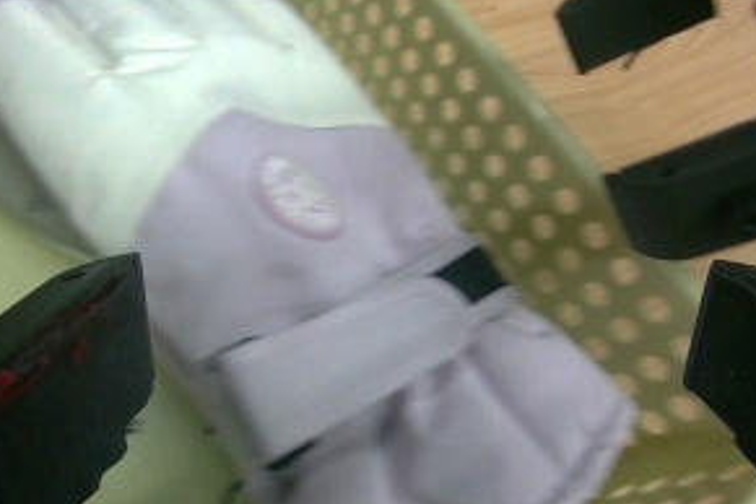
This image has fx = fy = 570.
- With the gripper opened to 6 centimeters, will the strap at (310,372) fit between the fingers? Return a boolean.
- True
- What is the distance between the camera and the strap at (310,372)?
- 13.5 centimeters
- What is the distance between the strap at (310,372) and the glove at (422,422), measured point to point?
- 3.4 centimeters
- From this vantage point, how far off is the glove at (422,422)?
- 14.7 centimeters
